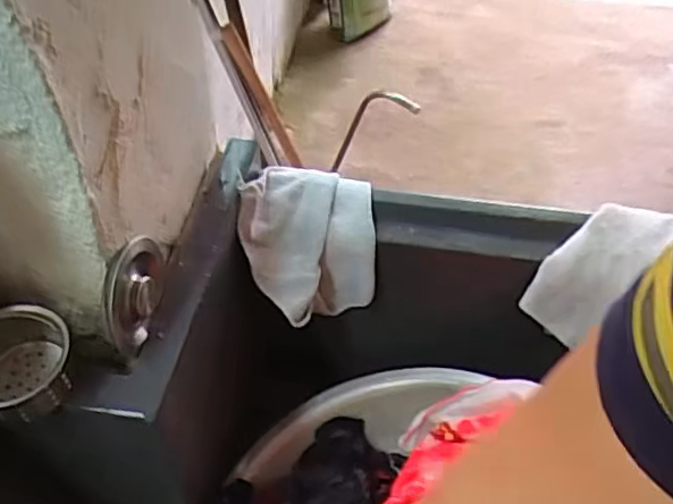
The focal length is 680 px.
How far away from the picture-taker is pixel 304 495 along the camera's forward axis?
0.617 meters

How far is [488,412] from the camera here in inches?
24.01

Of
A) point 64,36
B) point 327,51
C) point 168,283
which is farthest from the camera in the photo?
point 327,51

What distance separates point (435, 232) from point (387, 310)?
0.099 meters

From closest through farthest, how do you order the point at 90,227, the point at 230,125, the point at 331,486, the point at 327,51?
the point at 90,227 → the point at 331,486 → the point at 230,125 → the point at 327,51

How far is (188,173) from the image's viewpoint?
0.583 m

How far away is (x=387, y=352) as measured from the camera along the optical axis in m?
0.704

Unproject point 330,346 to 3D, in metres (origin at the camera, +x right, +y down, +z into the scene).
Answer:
(-0.006, 0.097, 0.697)

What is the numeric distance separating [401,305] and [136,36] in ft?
1.187

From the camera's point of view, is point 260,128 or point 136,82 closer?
point 136,82

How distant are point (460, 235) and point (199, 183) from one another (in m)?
0.242

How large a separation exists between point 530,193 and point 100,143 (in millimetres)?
1509

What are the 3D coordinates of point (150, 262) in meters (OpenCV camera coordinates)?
(-0.134, 0.008, 0.485)

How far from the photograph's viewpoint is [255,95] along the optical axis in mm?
950

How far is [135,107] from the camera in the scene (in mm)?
444

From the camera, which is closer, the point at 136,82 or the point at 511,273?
the point at 136,82

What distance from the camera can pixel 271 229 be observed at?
622 mm

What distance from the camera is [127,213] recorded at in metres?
0.460

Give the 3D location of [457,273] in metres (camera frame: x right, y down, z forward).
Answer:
(0.113, 0.020, 0.641)

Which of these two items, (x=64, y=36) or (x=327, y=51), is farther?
(x=327, y=51)

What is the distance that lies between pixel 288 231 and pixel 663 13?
1683 millimetres

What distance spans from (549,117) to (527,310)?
1317 mm

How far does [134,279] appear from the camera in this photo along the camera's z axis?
0.468 meters
